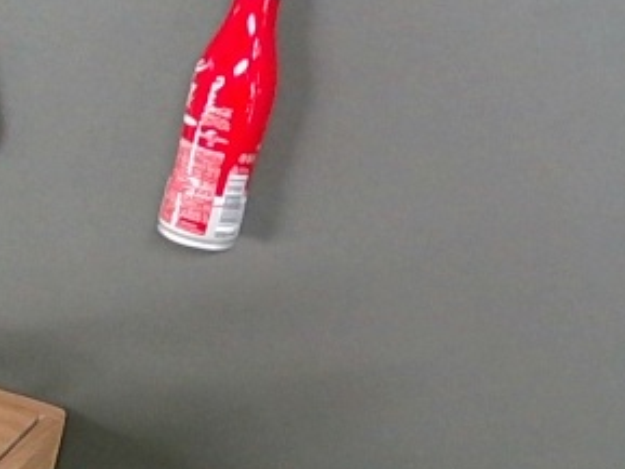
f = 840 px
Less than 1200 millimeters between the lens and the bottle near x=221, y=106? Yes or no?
yes
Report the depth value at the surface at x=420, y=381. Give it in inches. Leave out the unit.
23.5
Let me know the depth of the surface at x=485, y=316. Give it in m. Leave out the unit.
0.582
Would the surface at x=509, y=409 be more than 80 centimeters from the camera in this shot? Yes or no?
no
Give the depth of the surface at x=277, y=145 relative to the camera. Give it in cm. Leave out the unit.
57.0
